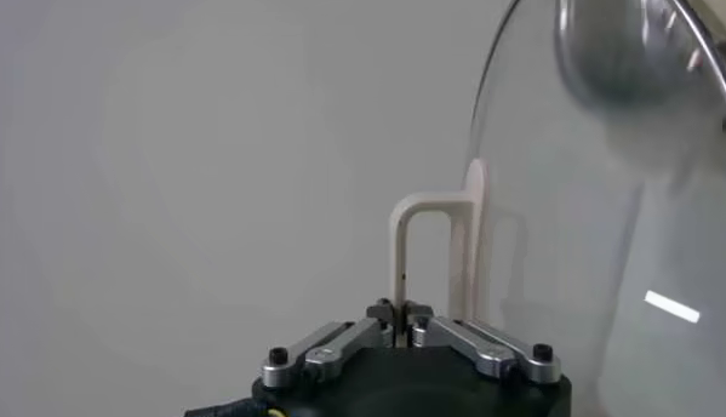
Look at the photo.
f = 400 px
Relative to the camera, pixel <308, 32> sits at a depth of 528 mm.
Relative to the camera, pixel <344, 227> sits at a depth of 569 mm.
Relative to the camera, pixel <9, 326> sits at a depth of 627 mm.
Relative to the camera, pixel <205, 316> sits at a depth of 614 mm.
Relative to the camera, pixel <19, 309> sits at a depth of 620 mm.
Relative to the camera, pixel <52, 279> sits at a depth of 607 mm.
